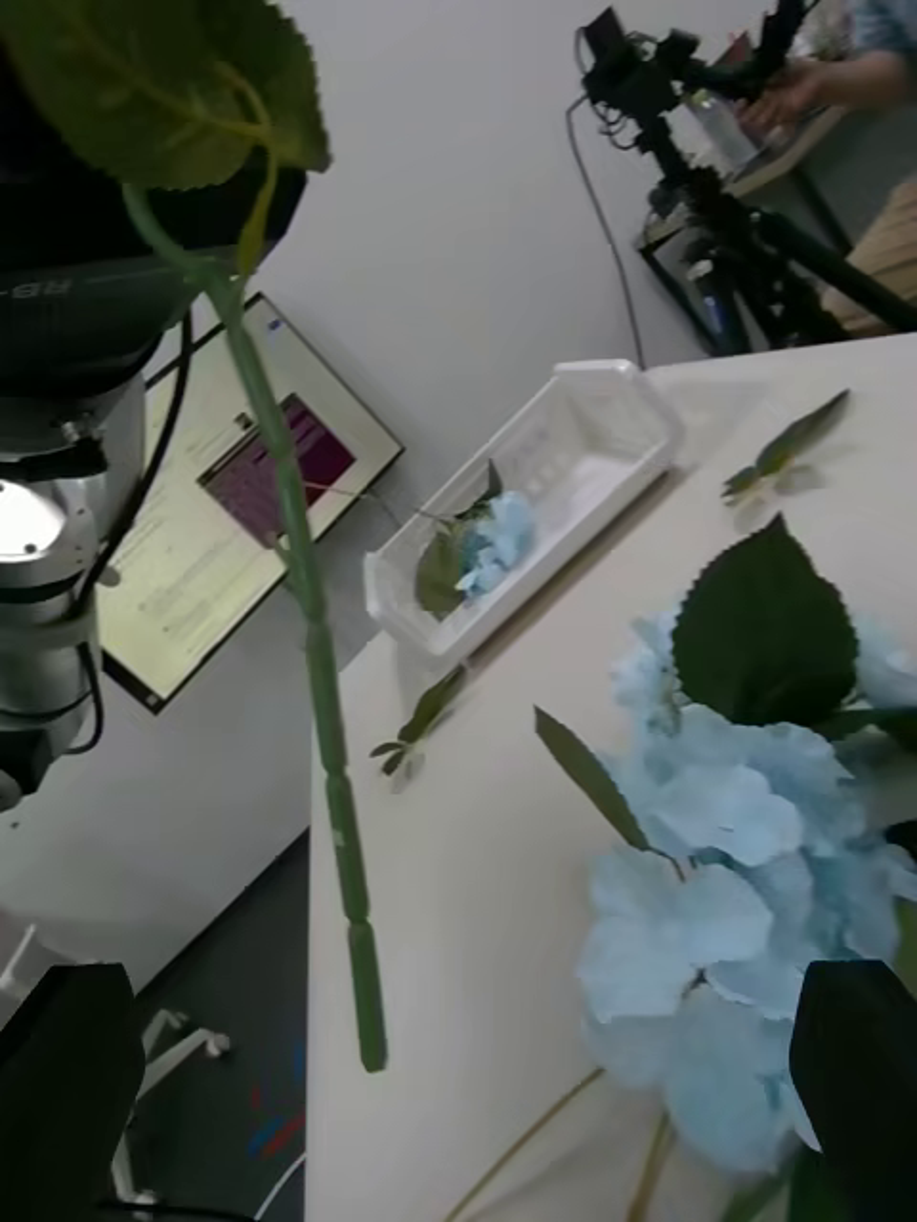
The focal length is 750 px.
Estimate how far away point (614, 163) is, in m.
2.356
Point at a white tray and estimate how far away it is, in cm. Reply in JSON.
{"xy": [587, 443], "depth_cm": 98.2}
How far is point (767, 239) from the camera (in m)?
1.116
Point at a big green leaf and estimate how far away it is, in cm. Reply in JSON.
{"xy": [577, 760], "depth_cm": 27.9}
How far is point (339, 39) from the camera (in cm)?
213.4
